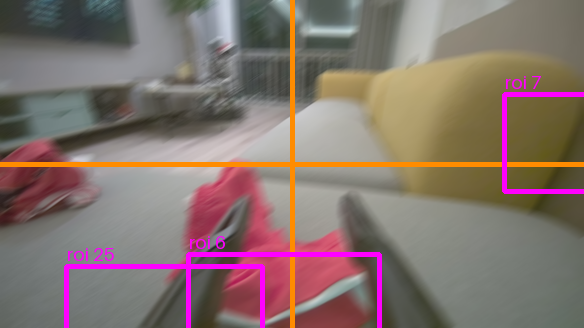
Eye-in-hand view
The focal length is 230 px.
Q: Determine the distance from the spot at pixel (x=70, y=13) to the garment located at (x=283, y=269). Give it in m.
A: 2.82 m
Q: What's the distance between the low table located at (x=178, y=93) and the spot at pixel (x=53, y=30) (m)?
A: 1.05 m
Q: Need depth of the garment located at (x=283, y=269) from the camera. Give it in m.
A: 0.20 m
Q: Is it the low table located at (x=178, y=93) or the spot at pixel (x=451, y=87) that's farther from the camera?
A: the low table located at (x=178, y=93)
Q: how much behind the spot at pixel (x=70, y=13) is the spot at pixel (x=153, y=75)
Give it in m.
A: 1.03 m
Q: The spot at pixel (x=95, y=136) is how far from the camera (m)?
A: 2.30 m
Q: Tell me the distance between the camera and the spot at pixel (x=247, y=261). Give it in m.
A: 0.21 m
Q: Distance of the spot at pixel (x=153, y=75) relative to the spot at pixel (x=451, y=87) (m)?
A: 3.27 m
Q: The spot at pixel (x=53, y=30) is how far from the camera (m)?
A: 1.70 m
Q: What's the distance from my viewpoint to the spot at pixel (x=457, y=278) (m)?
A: 0.26 m
